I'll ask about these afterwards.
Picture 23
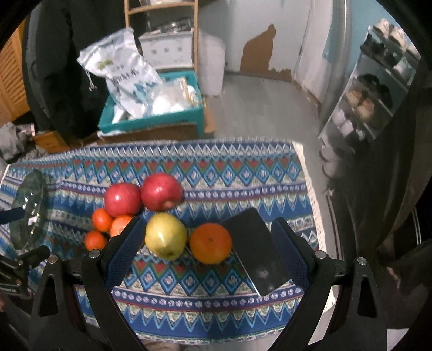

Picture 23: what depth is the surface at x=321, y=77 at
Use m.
1.037 m

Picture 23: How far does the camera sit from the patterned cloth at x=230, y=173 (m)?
0.345 m

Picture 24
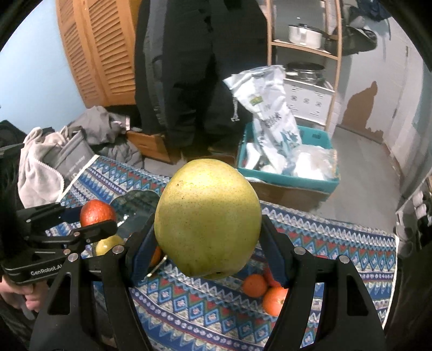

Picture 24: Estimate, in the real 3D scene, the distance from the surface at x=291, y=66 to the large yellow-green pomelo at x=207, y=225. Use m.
0.822 m

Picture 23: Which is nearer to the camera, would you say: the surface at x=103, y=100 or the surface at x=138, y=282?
The surface at x=138, y=282

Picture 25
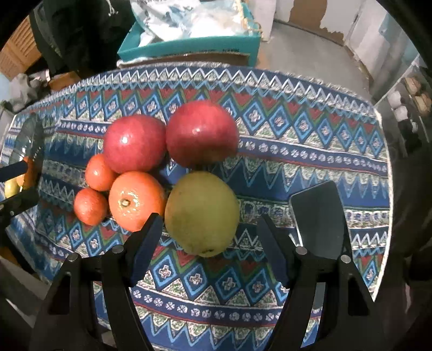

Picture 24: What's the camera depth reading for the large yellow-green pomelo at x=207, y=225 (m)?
0.078 m

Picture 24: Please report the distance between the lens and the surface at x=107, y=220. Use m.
0.146 m

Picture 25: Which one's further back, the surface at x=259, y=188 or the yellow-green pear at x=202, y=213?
The surface at x=259, y=188

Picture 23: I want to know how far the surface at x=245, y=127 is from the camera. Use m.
0.960 m

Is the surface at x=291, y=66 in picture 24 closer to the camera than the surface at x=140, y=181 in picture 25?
No

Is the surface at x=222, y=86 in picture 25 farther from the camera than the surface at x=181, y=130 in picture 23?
No

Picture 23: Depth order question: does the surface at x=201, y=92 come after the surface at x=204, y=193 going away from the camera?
Yes

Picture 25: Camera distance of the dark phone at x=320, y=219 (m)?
0.159 m

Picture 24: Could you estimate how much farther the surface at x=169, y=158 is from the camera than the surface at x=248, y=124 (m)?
0.372 m

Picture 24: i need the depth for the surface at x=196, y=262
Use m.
0.076 m

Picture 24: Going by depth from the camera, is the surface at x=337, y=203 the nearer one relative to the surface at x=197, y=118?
No

